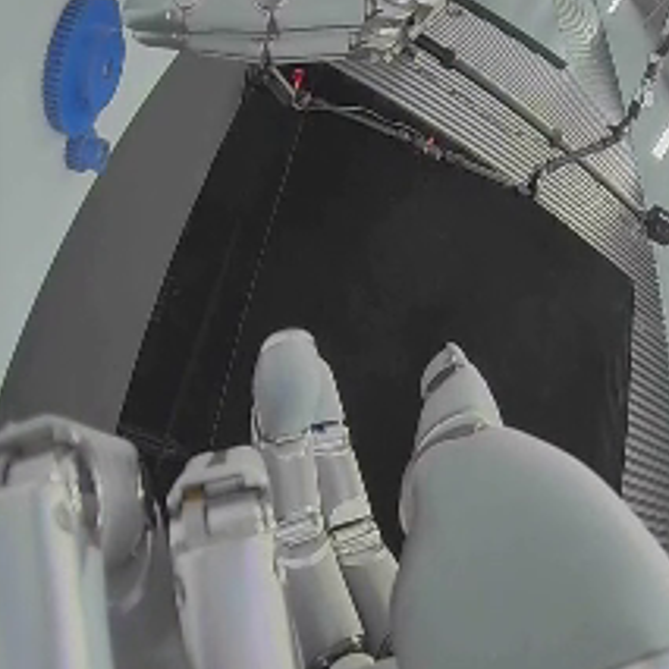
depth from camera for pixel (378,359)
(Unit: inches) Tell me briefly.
Approximately 31.7 inches.
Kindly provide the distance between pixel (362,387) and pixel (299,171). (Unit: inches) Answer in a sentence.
The distance is about 14.7 inches.
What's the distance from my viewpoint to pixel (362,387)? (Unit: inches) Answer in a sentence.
Pixel (362,387) sits about 30.9 inches away.
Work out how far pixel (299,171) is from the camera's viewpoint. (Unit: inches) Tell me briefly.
Roughly 33.7 inches from the viewpoint.
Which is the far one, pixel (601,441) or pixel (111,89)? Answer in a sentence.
It would be pixel (601,441).
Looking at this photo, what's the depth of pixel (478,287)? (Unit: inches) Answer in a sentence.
The depth is 36.4 inches.
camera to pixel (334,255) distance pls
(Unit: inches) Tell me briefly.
Approximately 32.8 inches.
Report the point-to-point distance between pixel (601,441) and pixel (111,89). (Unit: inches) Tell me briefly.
Best guess: 44.3 inches.
